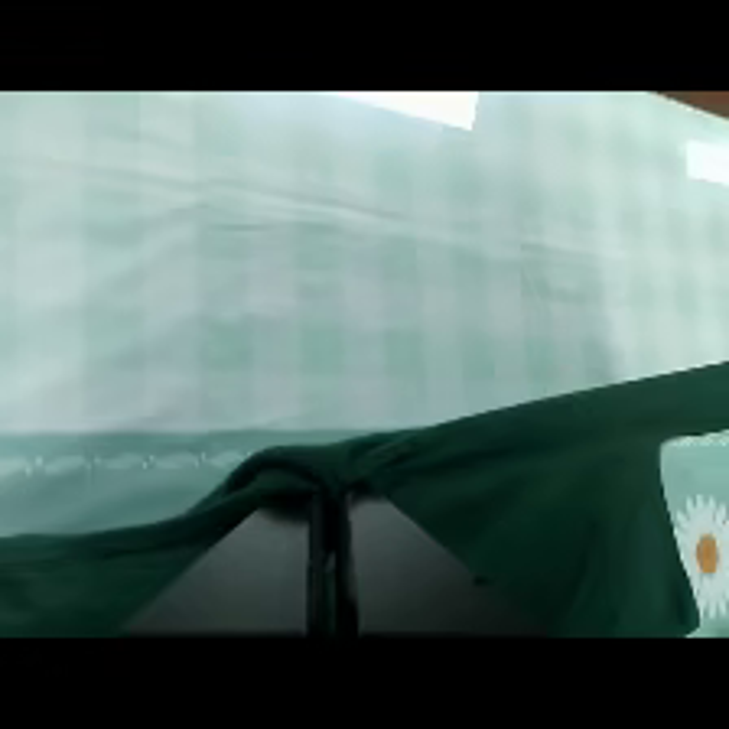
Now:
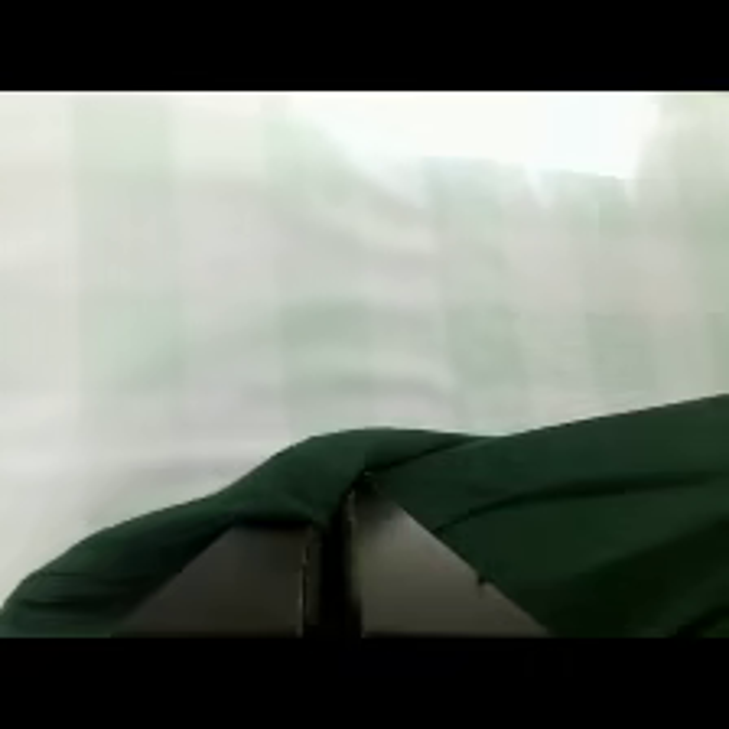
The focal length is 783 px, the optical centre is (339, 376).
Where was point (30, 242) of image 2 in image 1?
out of view
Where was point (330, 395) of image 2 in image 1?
[122, 138]
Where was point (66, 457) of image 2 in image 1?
out of view
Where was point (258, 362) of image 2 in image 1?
[76, 109]
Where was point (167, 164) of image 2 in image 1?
out of view
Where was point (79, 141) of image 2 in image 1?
out of view
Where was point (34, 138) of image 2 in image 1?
out of view
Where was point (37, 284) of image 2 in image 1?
out of view
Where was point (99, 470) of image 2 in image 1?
out of view
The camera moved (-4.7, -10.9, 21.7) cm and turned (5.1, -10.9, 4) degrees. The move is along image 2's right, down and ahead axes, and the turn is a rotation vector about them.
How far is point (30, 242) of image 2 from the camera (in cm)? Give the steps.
Match in image 1: out of view, so can't triangulate
Depth ~ 29.2 cm
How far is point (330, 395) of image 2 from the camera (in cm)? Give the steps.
Match in image 1: (122, 138)
Lens distortion: small
Corrected for the turn = (122, 138) rotated by (-5.1, 10.9, -4) degrees = (266, 229)
Disparity in y = 229 - 395 = -166 px
Pixels from centre = 229 - 376 = -147 px
Depth = (focal length * move down - pixels from centre * move ahead) / disparity = (783 * (-10.9) - (-147) * 21.7) / (-166) = (-8534.7 - (-3189.9)) / (-166) = -5344.8 / (-166) = 32.2 cm
